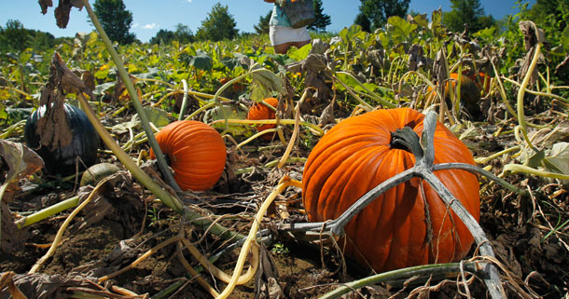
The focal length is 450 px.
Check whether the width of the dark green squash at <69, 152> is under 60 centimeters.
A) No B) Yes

B

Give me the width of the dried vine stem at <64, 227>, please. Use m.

0.010 meters.

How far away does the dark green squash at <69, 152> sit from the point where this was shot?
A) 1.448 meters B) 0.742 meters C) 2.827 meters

A

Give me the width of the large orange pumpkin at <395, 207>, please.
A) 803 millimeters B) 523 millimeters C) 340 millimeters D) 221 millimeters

C

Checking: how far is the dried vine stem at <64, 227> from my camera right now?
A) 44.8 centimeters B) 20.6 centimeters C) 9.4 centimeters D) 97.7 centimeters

D

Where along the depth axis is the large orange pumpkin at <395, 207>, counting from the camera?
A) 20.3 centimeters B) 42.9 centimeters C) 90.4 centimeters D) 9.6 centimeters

C

